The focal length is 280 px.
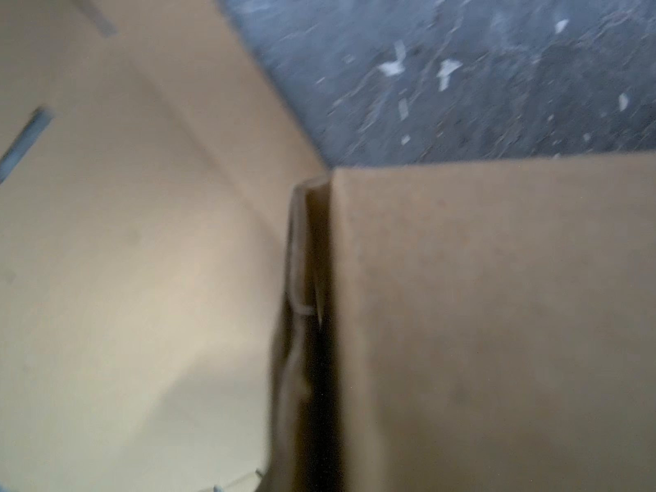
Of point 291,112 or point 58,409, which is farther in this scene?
point 58,409

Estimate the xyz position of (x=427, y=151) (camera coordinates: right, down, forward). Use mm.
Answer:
(50, -44, 135)

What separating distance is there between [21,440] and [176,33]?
1.219ft

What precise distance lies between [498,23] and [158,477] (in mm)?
421

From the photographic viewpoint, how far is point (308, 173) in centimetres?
14.2

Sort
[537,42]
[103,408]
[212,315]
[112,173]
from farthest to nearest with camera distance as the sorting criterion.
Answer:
[103,408] → [212,315] → [112,173] → [537,42]

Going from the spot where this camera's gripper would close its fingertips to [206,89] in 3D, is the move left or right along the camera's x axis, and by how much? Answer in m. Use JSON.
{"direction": "left", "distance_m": 0.056}

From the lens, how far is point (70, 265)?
17.4 centimetres

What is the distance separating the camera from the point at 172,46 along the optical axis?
11.9cm

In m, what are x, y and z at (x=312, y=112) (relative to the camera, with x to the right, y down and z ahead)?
(-0.007, -0.060, 0.130)

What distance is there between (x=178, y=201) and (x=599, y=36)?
0.686 ft

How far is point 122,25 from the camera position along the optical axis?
0.116m

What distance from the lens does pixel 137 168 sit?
0.144 metres

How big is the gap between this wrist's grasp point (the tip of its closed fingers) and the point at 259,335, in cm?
10.7

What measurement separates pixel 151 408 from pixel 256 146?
0.229m

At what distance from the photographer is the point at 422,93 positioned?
0.408 feet

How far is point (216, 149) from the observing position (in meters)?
0.138

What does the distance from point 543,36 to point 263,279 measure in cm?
17.6

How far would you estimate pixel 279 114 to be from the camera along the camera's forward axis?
130 millimetres

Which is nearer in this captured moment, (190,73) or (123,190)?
(190,73)

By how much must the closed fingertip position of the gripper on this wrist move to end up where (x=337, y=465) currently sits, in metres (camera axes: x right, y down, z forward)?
(0.004, -0.001, -0.033)

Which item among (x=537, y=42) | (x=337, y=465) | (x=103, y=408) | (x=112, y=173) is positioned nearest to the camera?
(x=337, y=465)

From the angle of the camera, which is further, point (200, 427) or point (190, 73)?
point (200, 427)

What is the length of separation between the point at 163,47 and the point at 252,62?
0.133ft

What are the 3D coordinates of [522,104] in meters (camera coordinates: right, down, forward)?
(0.089, -0.061, 0.125)

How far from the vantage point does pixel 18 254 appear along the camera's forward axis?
171 millimetres

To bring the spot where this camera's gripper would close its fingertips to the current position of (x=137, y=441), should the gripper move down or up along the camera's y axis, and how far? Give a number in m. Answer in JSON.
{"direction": "down", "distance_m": 0.120}
